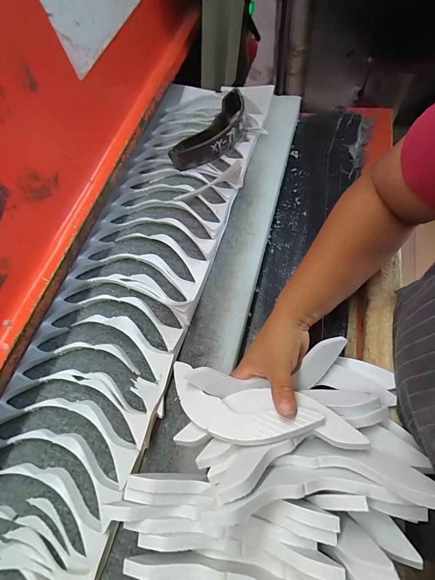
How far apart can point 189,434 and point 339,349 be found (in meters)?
0.199

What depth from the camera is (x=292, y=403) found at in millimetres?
298

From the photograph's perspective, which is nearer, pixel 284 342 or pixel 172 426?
pixel 284 342

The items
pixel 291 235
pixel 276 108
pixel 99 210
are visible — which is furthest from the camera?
pixel 276 108

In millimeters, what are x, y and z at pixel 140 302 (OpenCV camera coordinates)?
(-113, 19, 441)

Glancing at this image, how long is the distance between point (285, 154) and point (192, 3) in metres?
0.309

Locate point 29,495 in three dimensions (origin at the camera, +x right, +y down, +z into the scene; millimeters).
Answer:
(-224, 245, 356)

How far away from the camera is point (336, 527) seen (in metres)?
0.251

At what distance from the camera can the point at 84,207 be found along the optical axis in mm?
434

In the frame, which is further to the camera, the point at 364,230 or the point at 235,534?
the point at 364,230

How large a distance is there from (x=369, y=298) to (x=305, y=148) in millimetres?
364

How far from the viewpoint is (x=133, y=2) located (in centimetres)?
46.9

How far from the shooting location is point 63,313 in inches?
17.81

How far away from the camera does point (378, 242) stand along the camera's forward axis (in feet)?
1.155

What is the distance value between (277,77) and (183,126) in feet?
4.641

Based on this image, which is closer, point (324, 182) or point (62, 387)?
point (62, 387)

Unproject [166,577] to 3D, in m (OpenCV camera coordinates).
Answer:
(-0.046, 0.261, 0.271)

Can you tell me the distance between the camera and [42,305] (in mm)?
380

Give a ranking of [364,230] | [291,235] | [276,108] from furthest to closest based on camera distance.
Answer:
[276,108], [291,235], [364,230]

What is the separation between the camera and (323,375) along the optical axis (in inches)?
14.41

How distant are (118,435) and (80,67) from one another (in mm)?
478

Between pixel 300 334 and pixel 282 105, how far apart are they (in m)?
0.498

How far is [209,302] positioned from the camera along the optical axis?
44.7 cm
